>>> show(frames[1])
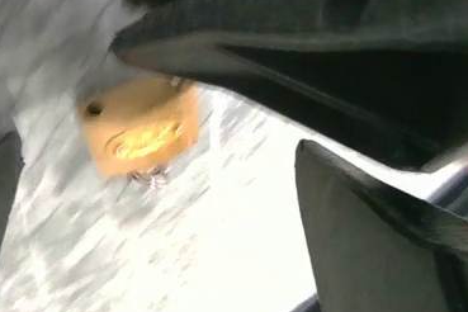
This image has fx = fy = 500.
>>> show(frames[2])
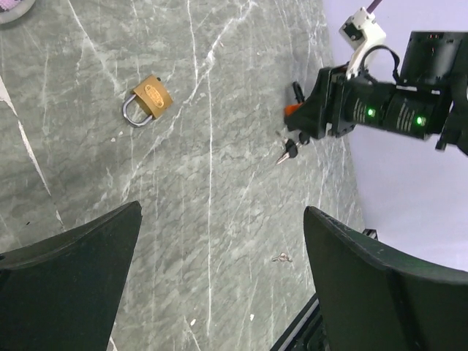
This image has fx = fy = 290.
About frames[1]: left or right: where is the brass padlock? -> left
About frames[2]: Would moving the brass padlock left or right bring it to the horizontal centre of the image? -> right
